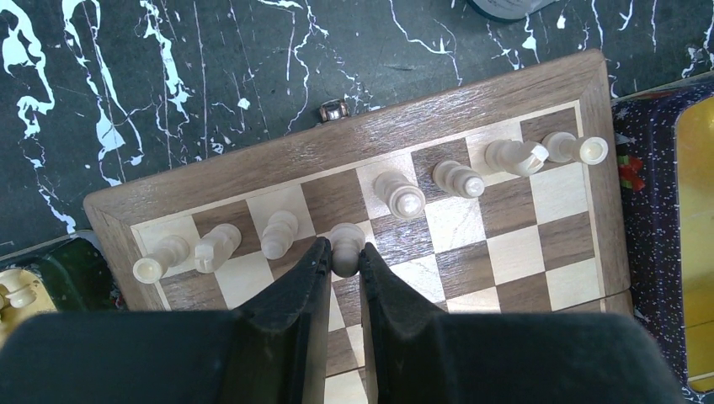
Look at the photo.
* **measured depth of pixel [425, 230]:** 204 millimetres
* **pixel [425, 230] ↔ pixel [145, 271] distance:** 143 millimetres
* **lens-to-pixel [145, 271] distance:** 169 millimetres
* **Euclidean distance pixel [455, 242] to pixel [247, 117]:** 139 millimetres
